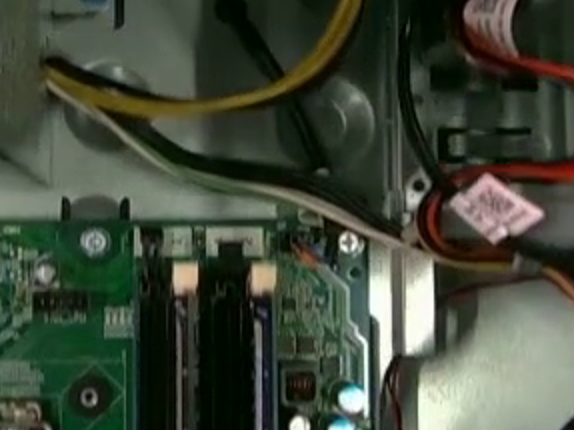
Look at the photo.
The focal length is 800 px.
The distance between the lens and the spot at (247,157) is 241mm.
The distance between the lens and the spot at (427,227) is 217mm.
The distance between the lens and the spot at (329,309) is 234mm.
